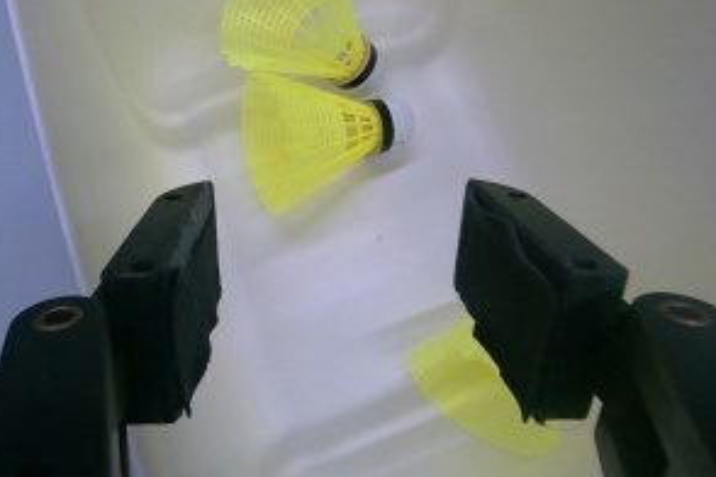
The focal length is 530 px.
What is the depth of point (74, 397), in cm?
6.1
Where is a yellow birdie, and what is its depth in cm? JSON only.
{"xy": [312, 130], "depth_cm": 22.6}
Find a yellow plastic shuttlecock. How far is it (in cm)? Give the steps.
Pixel: (454, 366)
Opposite edges: (434, 340), (525, 454)
Span in the image = √((525 − 434)² + (454 − 340)²) = 146 px
Real span ≈ 6.8 cm
Depth = focal length × real span / span in the image = 530 × 6.8 / 146 = 24.7 cm
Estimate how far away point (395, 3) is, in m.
0.284
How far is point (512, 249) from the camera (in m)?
0.088
